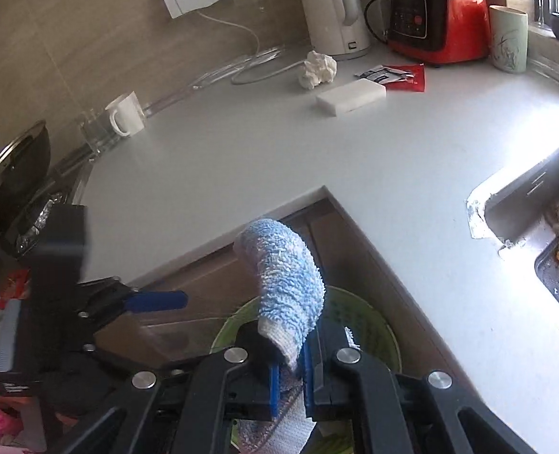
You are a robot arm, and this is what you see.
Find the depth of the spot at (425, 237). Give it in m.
0.247
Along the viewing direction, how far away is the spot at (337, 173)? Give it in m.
0.338
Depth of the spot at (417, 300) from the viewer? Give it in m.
0.212
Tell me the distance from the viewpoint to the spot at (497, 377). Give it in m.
0.149
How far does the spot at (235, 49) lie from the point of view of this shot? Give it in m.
0.700
